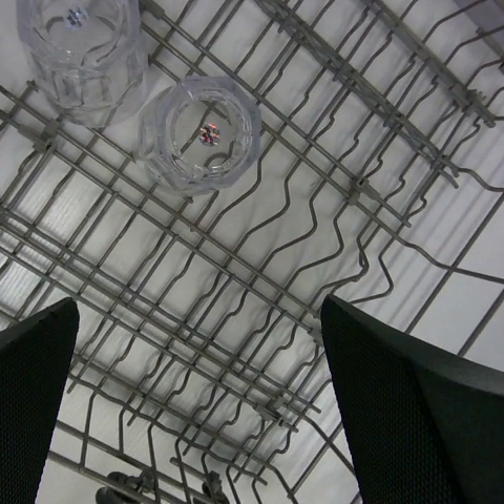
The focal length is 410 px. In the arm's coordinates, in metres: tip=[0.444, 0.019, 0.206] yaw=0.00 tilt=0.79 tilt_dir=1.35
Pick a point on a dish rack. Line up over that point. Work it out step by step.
Dish rack: at (1, 209)
Spot straight below the gripper: (149, 252)
Error right in the image: about -0.109 m
Error up in the image: about 0.036 m
Image right, in the arm's axes = (cos(yaw), sin(yaw)) = (cos(0.00), sin(0.00)) = (1.000, 0.000)
Image up, in the arm's axes = (-sin(yaw), cos(yaw)) = (0.000, 1.000)
Move = error right * image right + error up * image up = -0.109 * (1.000, 0.000) + 0.036 * (0.000, 1.000) = (-0.109, 0.036) m
New position = tip + move = (0.444, 0.019) + (-0.109, 0.036) = (0.335, 0.055) m
Length of the move = sqrt((-0.109)^2 + 0.036^2) = 0.115 m
Lined up before the move (within 0.02 m)? 0.115 >= 0.02, so no
